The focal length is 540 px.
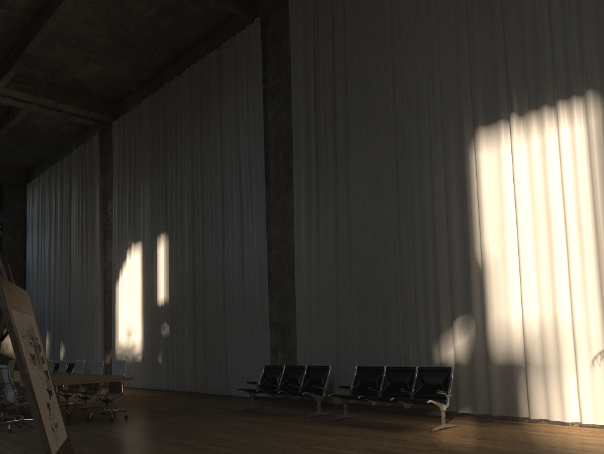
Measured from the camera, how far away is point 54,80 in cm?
1713

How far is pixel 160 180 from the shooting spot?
51.9 ft

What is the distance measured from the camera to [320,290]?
10.6m

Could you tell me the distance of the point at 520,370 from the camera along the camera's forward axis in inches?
297

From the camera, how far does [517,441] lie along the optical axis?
6110mm

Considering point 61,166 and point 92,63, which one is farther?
point 61,166

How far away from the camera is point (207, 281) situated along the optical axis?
13458 mm

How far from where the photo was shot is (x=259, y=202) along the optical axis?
12374 millimetres

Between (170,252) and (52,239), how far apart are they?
9.41m

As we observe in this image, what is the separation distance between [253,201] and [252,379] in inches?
158

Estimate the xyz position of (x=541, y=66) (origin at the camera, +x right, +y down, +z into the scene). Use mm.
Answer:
(3373, -2227, 7998)

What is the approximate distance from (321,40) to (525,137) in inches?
199

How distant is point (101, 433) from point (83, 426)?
0.97 metres

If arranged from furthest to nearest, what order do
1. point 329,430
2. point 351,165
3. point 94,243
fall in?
point 94,243, point 351,165, point 329,430

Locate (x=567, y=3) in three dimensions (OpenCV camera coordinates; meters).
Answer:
(3.63, -3.02, 7.89)

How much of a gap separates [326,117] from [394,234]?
3.08 m

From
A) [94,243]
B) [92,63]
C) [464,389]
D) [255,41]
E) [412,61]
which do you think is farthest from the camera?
[94,243]

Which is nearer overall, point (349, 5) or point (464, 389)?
point (464, 389)

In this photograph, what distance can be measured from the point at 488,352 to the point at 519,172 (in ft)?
8.64

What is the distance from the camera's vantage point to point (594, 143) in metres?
7.30

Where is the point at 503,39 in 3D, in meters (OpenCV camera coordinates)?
(3.02, -2.78, 8.59)

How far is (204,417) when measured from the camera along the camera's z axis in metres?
9.01
